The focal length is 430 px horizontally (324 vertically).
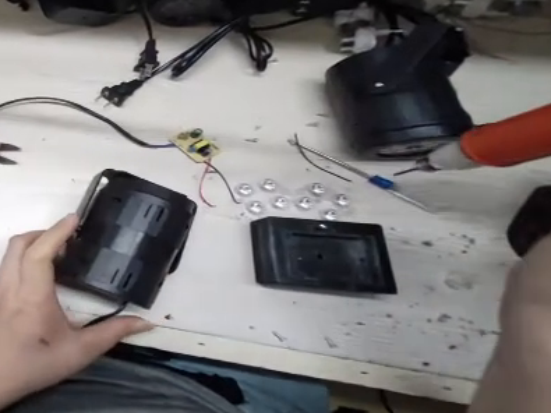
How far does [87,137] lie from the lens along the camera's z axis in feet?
1.284

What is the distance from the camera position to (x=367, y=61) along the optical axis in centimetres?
43.5

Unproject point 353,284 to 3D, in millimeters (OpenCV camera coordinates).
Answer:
(47, 72, 416)

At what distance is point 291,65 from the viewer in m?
0.499

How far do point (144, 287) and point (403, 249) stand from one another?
9.06 inches

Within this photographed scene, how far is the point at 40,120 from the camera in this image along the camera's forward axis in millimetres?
377

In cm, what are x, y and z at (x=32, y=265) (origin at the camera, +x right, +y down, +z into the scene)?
(-13.8, 5.8, 26.5)

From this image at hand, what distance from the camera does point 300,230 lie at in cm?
40.6

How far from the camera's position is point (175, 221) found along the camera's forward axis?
0.339 meters

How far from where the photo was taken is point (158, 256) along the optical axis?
1.068 feet

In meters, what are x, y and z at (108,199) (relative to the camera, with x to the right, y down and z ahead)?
(-0.105, -0.001, 0.323)

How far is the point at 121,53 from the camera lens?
1.413 feet

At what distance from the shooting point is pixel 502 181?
0.530 metres
